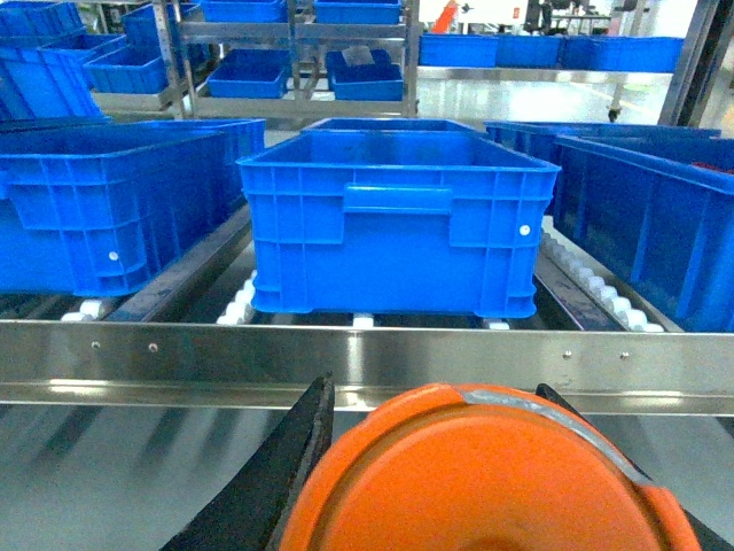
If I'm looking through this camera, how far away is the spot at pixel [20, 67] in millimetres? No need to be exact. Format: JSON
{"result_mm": 1009}
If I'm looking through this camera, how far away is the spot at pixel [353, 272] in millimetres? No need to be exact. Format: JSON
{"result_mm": 486}
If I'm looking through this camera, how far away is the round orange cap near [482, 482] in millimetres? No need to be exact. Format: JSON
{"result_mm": 63}
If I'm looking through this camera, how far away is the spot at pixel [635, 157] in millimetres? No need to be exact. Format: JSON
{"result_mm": 599}
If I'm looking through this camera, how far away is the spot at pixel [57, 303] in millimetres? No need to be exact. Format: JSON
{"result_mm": 579}
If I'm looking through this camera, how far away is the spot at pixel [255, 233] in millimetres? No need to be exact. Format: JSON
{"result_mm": 473}
